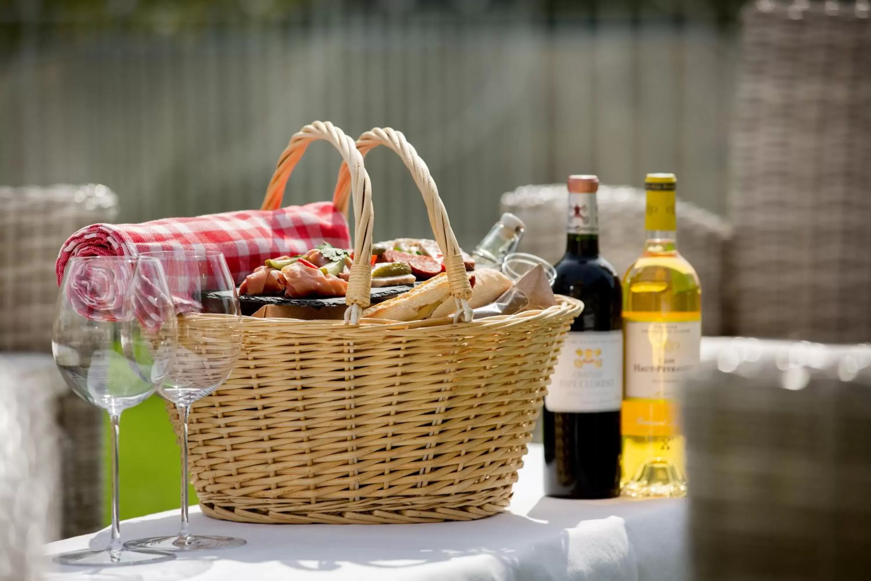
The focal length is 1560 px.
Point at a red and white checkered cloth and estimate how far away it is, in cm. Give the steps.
Position in the image: (217, 236)
Opposite edges: (60, 249), (347, 228)
Span in pixels = √((347 - 60)² + (249 - 228)²) = 288 px
Real span ≈ 28.0 cm
Distance = focal length · real span / span in pixels = 1560 · 28.0 / 288 = 151.7 cm
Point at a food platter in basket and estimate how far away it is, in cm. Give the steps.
Position in the image: (307, 302)
Opposite edges: (203, 300), (412, 287)
Span in pixels = √((412 - 203)² + (300 - 287)²) = 209 px
Real span ≈ 18.5 cm
Distance = focal length · real span / span in pixels = 1560 · 18.5 / 209 = 138.1 cm
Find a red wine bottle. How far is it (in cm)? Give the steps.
Position in the image: (584, 363)
Opposite edges: (582, 496), (590, 175)
Span in pixels = √((590 - 582)² + (496 - 175)²) = 321 px
Real span ≈ 30.0 cm
Distance = focal length · real span / span in pixels = 1560 · 30.0 / 321 = 145.8 cm
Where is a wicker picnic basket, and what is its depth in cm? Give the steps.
Position in the image: (373, 394)
Opposite edges: (212, 516), (575, 299)
Span in pixels = √((575 - 212)² + (516 - 299)²) = 423 px
Real span ≈ 36.1 cm
Distance = focal length · real span / span in pixels = 1560 · 36.1 / 423 = 133.1 cm
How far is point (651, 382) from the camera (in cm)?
145.7
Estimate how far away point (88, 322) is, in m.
1.214
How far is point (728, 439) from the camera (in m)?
1.010
